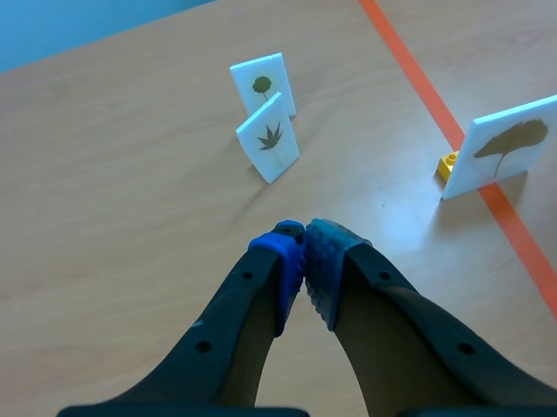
Between the spot at (338, 290) and the spot at (232, 98), the one that comes first in depth is the spot at (338, 290).
The image puts the spot at (105, 382) at a depth of 33.8 centimeters.
Of the spot at (111, 19) and the spot at (489, 166), the more remote from the camera is the spot at (111, 19).
